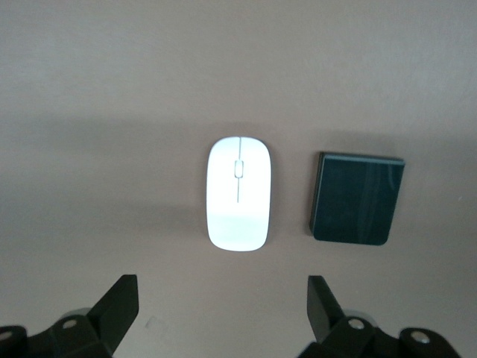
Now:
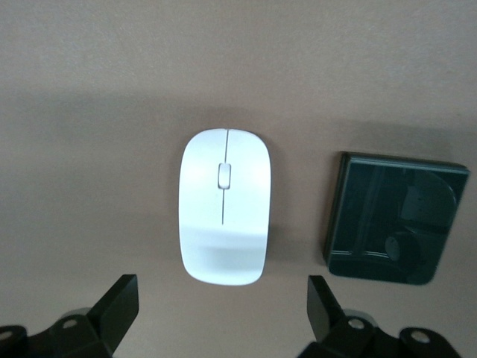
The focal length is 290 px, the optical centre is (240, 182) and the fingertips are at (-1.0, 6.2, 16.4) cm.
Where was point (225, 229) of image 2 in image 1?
[239, 206]
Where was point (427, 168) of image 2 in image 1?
[377, 161]
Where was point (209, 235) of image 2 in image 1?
[228, 211]
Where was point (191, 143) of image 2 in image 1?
[214, 147]
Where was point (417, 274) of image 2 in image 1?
[374, 237]
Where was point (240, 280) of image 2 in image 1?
[249, 246]
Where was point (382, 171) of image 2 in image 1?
[346, 164]
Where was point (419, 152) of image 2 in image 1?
[373, 150]
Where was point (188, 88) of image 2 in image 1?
[211, 109]
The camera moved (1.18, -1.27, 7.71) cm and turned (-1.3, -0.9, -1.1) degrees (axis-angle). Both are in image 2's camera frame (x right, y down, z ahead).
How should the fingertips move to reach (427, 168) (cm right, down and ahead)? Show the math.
Same point in image 1: (377, 161)
Lens distortion: small
With the camera's turn undone = (377, 161) rotated by (1.3, 0.9, 1.1) degrees = (383, 157)
Parallax in x = 383 - 427 = -44 px
Pixels from centre = 383 - 240 = 143 px
Depth = (focal length * move right - pixels from centre * move ahead) / parallax = (290 * 1.18 - 143 * 7.71) / (-44) = (342.2 - 1102.53) / (-44) = -760.33 / (-44) = 17.3 cm
Right of the camera = (x - centre x) * depth / focal length = (427 - 240) * 17.3 / 290 = 11.2 cm
Down from the camera = (y - centre y) * depth / focal length = (168 - 182) * 17.3 / 290 = -0.8 cm
From the fingertips = (right, down, depth) - fingertips = (11.2, -0.8, 17.3) - (-1.0, 6.2, 16.4) = (12.2, -7.0, 0.9) cm
Would closing now pinch that exact spot? no
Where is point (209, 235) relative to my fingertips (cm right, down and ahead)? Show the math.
Same point in image 1: (228, 211)
Lens distortion: small
With the camera's turn undone = (228, 211) rotated by (1.3, 0.9, 1.1) degrees = (232, 204)
Parallax in y = 204 - 235 = -31 px
Pixels from centre = 204 - 182 = 22 px
Depth = (focal length * move down - pixels from centre * move ahead) / parallax = (290 * (-1.27) - 22 * 7.71) / (-31) = (-368.3 - 169.62) / (-31) = -537.92 / (-31) = 17.4 cm
Right of the camera = (x - centre x) * depth / focal length = (209 - 240) * 17.4 / 290 = -1.9 cm
Down from the camera = (y - centre y) * depth / focal length = (235 - 182) * 17.4 / 290 = 3.2 cm
From the fingertips = (right, down, depth) - fingertips = (-1.9, 3.2, 17.4) - (-1.0, 6.2, 16.4) = (-0.9, -3.0, 1.0) cm
Would closing now pinch that exact spot? no
